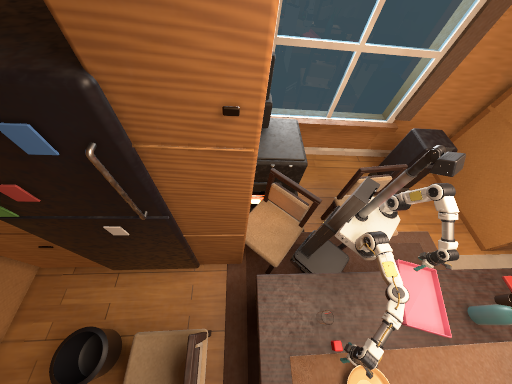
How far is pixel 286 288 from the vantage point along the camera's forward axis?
137.4 cm

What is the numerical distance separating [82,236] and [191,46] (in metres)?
1.353

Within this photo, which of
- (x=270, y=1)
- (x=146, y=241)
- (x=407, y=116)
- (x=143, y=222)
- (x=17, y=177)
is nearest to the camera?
(x=270, y=1)

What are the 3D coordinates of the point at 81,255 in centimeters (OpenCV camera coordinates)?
(-133.7, 48.6, 156.4)

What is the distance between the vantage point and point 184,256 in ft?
5.582

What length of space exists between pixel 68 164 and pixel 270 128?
62.99 inches

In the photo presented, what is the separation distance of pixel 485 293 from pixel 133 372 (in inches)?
97.24

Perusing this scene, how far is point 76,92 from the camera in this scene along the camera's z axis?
497 millimetres

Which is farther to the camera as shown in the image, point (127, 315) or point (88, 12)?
point (127, 315)

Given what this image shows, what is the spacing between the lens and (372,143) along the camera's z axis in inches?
121.70

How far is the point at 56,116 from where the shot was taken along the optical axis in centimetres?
54.9

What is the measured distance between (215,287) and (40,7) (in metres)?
2.079

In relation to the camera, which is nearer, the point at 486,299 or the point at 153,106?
the point at 153,106

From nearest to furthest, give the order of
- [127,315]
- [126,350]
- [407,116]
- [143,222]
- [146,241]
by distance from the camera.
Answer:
[143,222], [146,241], [126,350], [127,315], [407,116]

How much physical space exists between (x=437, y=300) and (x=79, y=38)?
86.20 inches

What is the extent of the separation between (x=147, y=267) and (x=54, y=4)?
79.30 inches

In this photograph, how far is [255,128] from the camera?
2.170 feet

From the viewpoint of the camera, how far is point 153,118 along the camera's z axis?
2.013 ft

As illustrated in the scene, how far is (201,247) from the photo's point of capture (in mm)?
1648

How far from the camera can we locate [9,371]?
1575mm

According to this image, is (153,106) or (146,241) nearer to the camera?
(153,106)

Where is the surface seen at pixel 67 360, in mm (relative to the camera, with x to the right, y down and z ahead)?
(-1413, 1263, 1531)

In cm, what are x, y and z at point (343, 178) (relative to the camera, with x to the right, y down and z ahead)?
(126.2, -19.5, 294.4)
